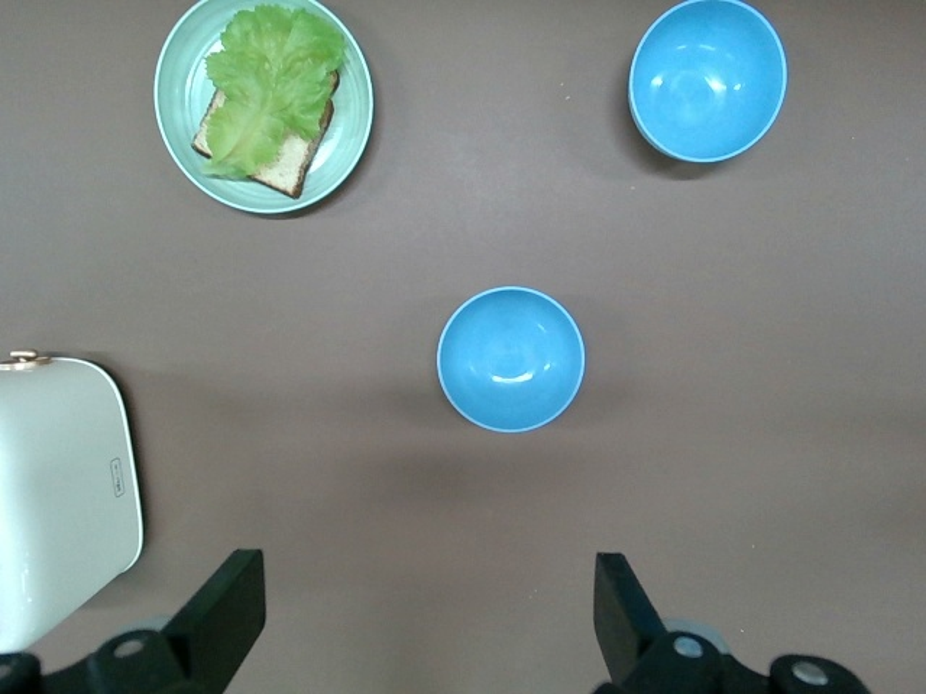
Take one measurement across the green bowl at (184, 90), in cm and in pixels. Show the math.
Physical size ≈ 19.8 cm
Opposite edges: (155, 106), (372, 106)
Size in pixels = 372 - 155 = 217 px
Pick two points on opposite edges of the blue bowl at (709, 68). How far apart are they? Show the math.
Physical size ≈ 13.0 cm
Opposite edges: (630, 80), (786, 80)
Size in pixels = 786 - 630 = 156 px
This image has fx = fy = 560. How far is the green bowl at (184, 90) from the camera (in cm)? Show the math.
Distance = focal length × physical size / size in pixels = 560 × 19.8 / 217 = 51.1 cm
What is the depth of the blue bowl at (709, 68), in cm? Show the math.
Distance = focal length × physical size / size in pixels = 560 × 13.0 / 156 = 46.7 cm
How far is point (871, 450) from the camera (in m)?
0.574
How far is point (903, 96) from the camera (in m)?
0.522
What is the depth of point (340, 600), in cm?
60.5
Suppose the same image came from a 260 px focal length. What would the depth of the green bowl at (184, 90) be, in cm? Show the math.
Distance = focal length × physical size / size in pixels = 260 × 19.8 / 217 = 23.7 cm
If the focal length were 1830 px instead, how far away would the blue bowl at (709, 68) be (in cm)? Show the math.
Distance = focal length × physical size / size in pixels = 1830 × 13.0 / 156 = 152.5 cm
